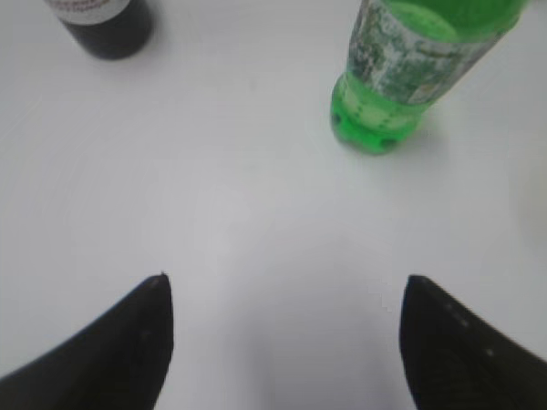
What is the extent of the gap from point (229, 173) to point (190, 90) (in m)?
0.073

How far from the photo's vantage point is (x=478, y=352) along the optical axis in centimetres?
8.2

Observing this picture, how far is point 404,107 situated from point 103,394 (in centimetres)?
20.2

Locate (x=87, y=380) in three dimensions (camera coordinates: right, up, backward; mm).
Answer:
(-29, -28, -73)

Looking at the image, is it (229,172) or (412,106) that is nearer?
(412,106)

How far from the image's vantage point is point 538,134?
0.326m

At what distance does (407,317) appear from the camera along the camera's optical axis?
4.49 inches

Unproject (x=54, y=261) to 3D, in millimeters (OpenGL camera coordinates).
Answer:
(-148, -38, -308)

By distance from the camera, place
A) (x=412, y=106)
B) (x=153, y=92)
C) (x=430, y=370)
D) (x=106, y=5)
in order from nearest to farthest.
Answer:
(x=430, y=370) → (x=412, y=106) → (x=106, y=5) → (x=153, y=92)

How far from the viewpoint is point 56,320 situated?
299 mm

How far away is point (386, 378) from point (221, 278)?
0.124 m

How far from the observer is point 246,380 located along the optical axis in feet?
0.952

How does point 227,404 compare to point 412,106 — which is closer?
point 412,106

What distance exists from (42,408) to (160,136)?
0.281 metres

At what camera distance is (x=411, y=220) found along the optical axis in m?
0.312

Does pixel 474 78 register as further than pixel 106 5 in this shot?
Yes

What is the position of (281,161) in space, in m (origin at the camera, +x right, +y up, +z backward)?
(0.006, 0.031, -0.323)

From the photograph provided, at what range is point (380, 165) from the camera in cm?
32.2

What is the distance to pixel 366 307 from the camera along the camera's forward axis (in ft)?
0.982

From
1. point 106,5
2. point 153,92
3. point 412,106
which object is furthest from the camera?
point 153,92

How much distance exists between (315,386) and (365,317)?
0.176 ft

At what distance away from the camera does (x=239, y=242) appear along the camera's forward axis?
1.017ft

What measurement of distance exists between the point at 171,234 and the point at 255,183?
68 millimetres
